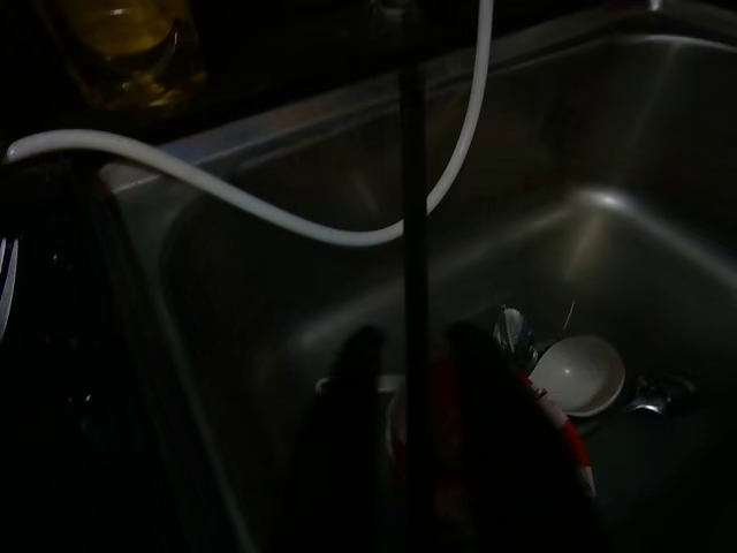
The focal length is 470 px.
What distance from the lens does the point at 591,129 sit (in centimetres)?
47.3

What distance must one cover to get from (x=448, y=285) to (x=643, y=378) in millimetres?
189

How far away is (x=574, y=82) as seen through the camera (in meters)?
0.435

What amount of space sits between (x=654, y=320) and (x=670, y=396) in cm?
7.6

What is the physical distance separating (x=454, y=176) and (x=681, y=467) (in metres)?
0.288

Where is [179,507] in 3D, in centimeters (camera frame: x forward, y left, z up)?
(15.1, 6.3, -7.5)

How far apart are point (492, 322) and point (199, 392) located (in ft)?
0.995

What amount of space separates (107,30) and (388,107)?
18.7 cm

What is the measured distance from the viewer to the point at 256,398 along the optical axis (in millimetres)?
368

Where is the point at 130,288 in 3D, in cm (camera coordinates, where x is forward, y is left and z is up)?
(22.8, 11.8, -0.6)

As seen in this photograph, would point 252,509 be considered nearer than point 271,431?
Yes

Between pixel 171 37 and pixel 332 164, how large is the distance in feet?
0.425

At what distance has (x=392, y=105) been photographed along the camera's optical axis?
1.160 ft

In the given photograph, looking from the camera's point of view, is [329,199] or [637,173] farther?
[637,173]

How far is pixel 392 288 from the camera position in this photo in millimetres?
438

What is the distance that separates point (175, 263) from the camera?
0.879 feet

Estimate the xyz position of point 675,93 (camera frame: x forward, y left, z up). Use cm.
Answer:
(43.3, -28.2, 17.0)

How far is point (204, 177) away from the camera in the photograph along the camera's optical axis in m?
0.288

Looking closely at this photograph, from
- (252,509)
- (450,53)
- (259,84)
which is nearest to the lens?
(252,509)

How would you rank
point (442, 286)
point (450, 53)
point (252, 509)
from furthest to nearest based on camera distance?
1. point (442, 286)
2. point (450, 53)
3. point (252, 509)

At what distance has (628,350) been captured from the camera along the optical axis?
1.402ft

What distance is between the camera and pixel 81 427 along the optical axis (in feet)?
0.521

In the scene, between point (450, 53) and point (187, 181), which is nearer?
point (187, 181)
